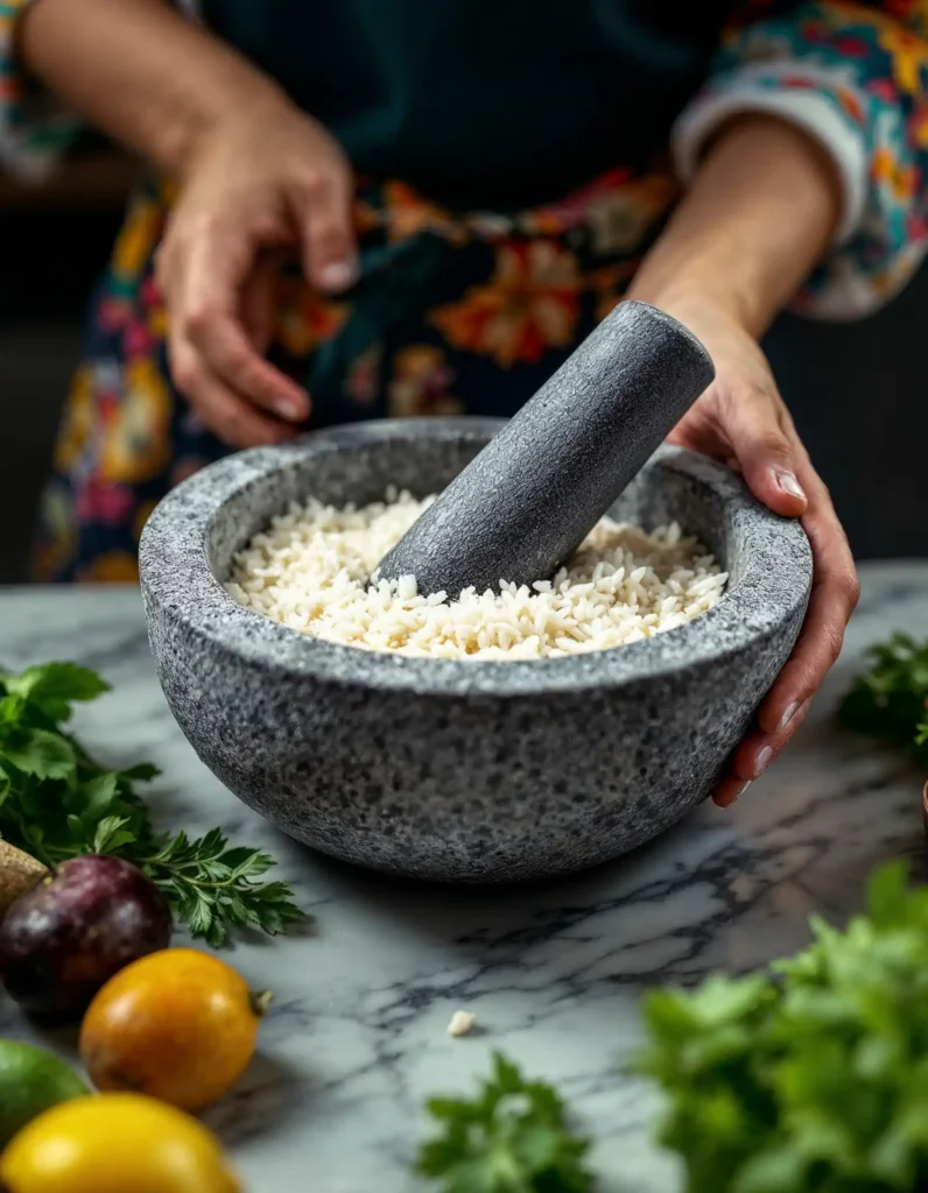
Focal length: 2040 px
Edge to edge, the stone pestle at (559, 458) spans five centimetres.
To fit around the stone mortar, the fingers should spread nineteen centimetres.
The orange citrus fruit at (171, 1028) is roughly five centimetres across.
The mortar rim sits sixty centimetres from the camera.
The estimate for the length of the mortar rim is twenty-one centimetres.
Measured along its longest side, the pile of uncooked rice is about seventeen centimetres.
